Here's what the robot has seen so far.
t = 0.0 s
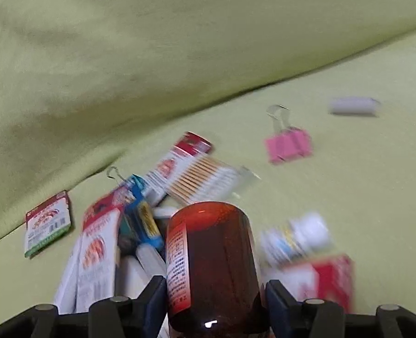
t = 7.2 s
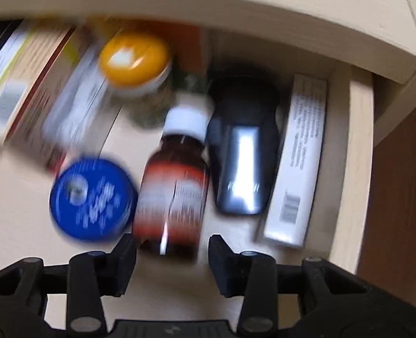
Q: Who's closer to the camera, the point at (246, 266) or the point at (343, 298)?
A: the point at (343, 298)
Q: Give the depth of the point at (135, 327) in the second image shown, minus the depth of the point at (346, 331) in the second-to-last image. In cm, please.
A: -2.4 centimeters
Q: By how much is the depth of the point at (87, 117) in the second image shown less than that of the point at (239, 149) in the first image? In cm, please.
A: 13.9 centimeters
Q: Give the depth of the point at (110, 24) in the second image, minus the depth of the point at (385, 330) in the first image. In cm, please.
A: 11.9 centimeters
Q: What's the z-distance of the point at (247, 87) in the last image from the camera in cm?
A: approximately 20.9 centimeters
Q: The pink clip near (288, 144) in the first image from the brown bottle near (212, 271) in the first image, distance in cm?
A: approximately 21.6 centimeters
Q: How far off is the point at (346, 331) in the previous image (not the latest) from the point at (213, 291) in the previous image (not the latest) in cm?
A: approximately 4.9 centimeters
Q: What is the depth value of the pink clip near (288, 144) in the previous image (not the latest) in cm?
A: approximately 31.5 centimeters
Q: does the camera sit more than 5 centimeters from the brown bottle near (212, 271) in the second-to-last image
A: yep
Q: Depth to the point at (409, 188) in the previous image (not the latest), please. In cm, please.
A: approximately 22.5 centimeters
